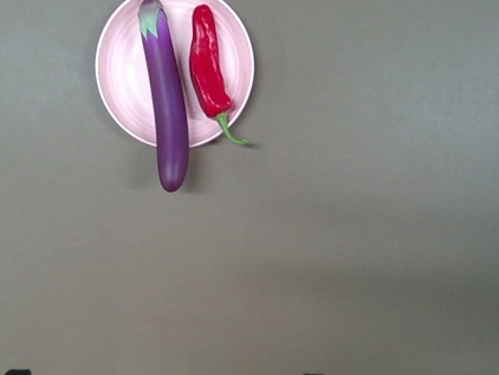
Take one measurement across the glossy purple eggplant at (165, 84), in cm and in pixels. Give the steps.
True size ~ 3.7 cm
Endpoints: (151, 86), (181, 82)
Apparent size = sqrt((181 - 151)**2 + (86 - 82)**2) = 30 px
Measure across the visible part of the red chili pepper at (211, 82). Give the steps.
True size ~ 15.2 cm
Endpoints: (193, 12), (225, 134)
Apparent size = sqrt((225 - 193)**2 + (134 - 12)**2) = 126 px
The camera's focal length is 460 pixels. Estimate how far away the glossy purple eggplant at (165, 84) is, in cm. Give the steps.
Depth = focal length * true size / apparent size = 460 * 3.7 / 30 = 56.7 cm
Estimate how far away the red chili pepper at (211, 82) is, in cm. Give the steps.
Depth = focal length * true size / apparent size = 460 * 15.2 / 126 = 55.5 cm
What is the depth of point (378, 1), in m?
0.573
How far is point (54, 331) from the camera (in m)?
0.675
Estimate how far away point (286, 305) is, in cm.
65.5
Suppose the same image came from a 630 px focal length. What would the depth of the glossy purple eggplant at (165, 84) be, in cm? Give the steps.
Depth = focal length * true size / apparent size = 630 * 3.7 / 30 = 77.7 cm
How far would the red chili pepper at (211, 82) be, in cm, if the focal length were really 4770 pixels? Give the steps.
Depth = focal length * true size / apparent size = 4770 * 15.2 / 126 = 575.4 cm
